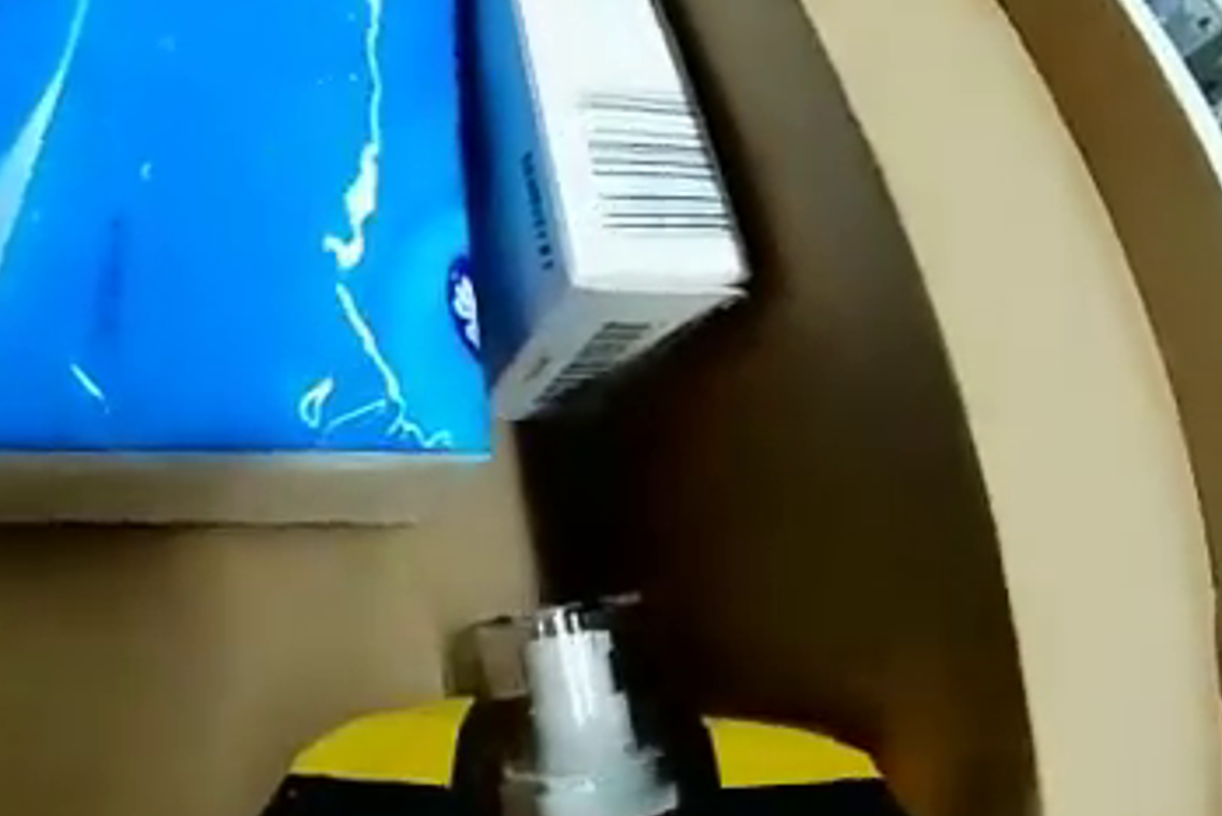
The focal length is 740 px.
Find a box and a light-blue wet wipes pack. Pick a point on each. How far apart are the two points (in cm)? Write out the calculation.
Box: pixel (603, 215), depth ≈ 9.7 cm
Light-blue wet wipes pack: pixel (166, 285), depth ≈ 8.1 cm
Offset across the image ≈ 5.5 cm
Depth offset = 9.7 − 8.1 = 1.6 cm
Straight-line distance = √(offset across the image² + depth offset²) = √(5.5² + 1.6²) = 5.7 cm
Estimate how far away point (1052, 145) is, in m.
0.152
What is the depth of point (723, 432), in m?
0.112
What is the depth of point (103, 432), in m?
0.074
